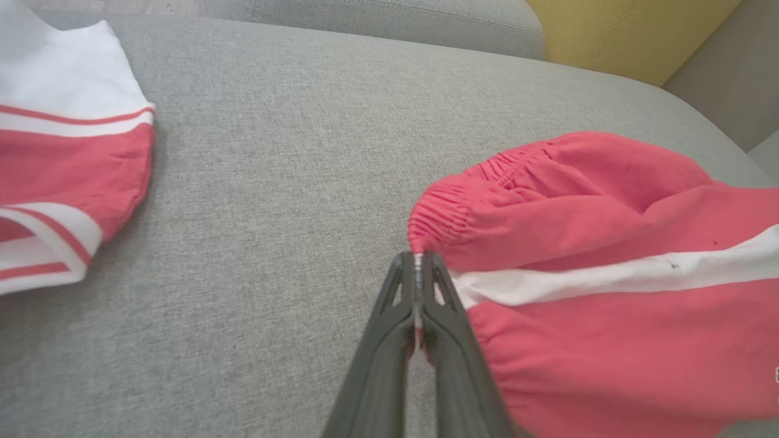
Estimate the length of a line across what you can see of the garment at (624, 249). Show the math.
Physical size ≈ 16.4 cm
Endpoints: (567, 135), (716, 434)
Size in pixels = √((716 − 567)² + (434 − 135)²) = 334 px
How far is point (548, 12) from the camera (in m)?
0.69
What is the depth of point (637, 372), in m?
0.13
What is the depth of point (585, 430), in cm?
12.2
